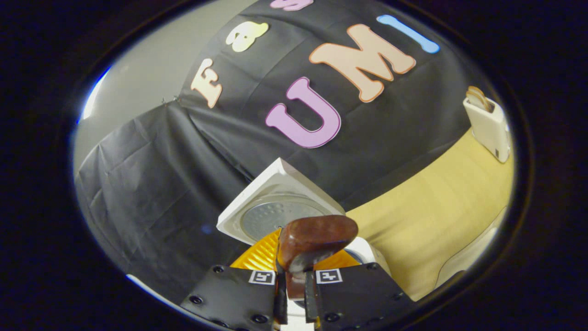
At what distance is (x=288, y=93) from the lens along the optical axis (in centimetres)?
49.4

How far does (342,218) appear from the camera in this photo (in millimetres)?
67

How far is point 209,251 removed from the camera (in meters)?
0.586

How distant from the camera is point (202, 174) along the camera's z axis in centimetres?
70.5

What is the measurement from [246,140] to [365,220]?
621mm

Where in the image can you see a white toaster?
[489, 124]

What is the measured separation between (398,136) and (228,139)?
2.442 ft

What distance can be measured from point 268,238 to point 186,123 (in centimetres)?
85.9

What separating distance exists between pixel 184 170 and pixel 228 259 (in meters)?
0.633

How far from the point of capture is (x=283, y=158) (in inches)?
25.12

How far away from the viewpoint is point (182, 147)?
0.679 meters

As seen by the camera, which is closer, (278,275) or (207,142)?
(278,275)

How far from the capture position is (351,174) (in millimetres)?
600

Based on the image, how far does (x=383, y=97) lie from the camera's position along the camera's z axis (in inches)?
15.64

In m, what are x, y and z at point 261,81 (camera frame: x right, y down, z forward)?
(-0.131, -0.398, 0.484)

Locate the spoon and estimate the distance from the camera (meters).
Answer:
(312, 241), 0.058 meters

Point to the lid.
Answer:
(275, 214)

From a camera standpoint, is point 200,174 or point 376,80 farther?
point 200,174

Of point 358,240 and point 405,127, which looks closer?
point 358,240

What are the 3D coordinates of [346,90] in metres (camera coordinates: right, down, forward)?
(0.187, -0.319, 0.436)
